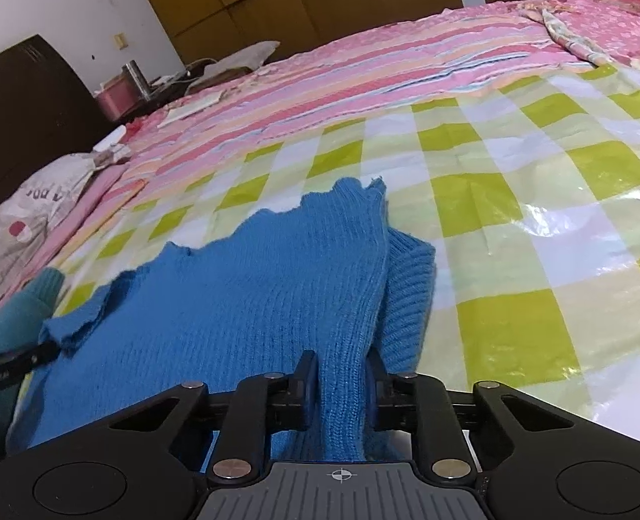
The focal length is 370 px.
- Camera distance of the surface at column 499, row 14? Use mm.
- 662mm
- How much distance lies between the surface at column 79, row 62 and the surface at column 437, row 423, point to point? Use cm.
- 189.0cm
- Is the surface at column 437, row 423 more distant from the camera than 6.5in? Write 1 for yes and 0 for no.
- 0
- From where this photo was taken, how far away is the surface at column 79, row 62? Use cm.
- 126.5cm
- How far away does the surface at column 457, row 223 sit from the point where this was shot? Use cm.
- 23.1cm
